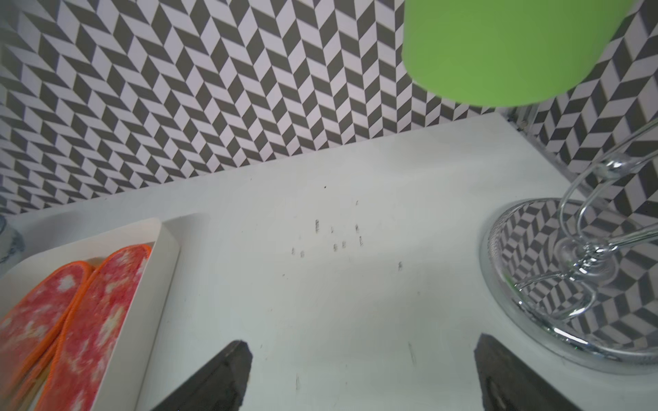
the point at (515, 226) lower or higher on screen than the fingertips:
Higher
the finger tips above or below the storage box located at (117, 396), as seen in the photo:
Above
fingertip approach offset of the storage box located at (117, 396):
4.1cm
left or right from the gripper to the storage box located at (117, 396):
Left
